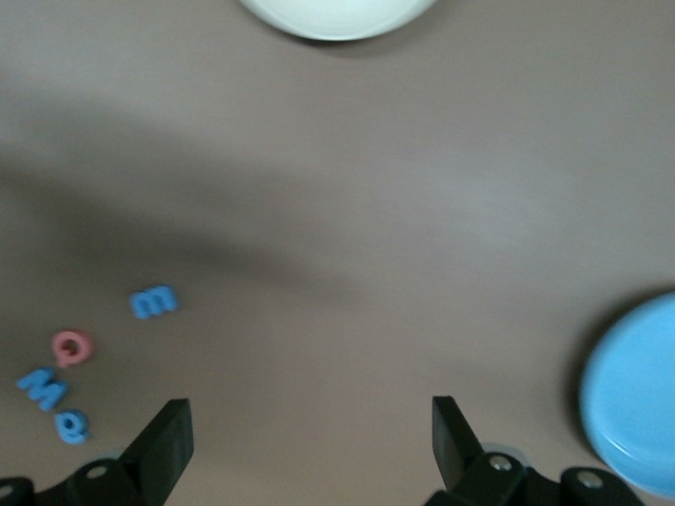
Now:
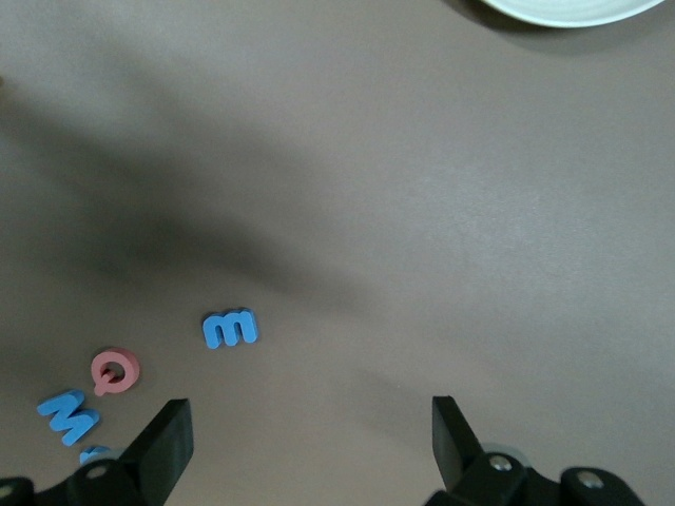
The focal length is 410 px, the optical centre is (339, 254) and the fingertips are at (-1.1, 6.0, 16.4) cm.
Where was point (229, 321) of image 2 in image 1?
[150, 295]
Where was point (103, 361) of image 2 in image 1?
[61, 339]
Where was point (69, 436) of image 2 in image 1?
[45, 403]
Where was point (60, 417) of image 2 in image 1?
[36, 389]
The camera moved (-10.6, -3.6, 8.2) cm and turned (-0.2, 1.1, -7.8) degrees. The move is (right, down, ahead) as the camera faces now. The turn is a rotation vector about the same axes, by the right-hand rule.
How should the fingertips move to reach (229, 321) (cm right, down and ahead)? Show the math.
Match in image 1: (150, 295)
Lens distortion: small
Without the rotation = (150, 295) rotated by (0.2, -1.1, 7.8) degrees = (137, 267)
Shift in x = 137 − 229 = -92 px
Pixels from centre = 137 − 339 = -202 px
Depth = (focal length × move right − pixels from centre × move ahead) / shift = (410 × (-10.6) − (-202) × 8.2) / (-92) = (-4346 − (-1656.4)) / (-92) = -2689.6 / (-92) = 29.2 cm
Right of the camera = (x − centre x) × depth / focal length = (229 − 339) × 29.2 / 410 = -7.8 cm
Down from the camera = (y − centre y) × depth / focal length = (321 − 254) × 29.2 / 410 = 4.8 cm
Offset = (right, down, depth) − fingertips = (-7.8, 4.8, 29.2) − (-1.1, 6.0, 16.4) = (-6.7, -1.2, 12.8) cm
If I closed now, would that point be between the fingertips? no
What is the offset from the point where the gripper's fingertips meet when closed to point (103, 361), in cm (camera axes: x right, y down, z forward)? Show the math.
Match in image 1: (61, 339)
Lens distortion: small
Without the rotation = (61, 339) rotated by (0.2, -1.1, 7.8) degrees = (40, 299)
Shift in x = 40 − 103 = -63 px
Pixels from centre = 40 − 339 = -299 px
Depth = (focal length × move right − pixels from centre × move ahead) / shift = (410 × (-10.6) − (-299) × 8.2) / (-63) = (-4346 − (-2451.8)) / (-63) = -1894.2 / (-63) = 30.1 cm
Right of the camera ≈ -17.5 cm
Down from the camera ≈ 7.9 cm
Offset = (right, down, depth) − fingertips = (-17.5, 7.9, 30.1) − (-1.1, 6.0, 16.4) = (-16.4, 1.9, 13.7) cm
If I closed now, would that point be between the fingertips? no
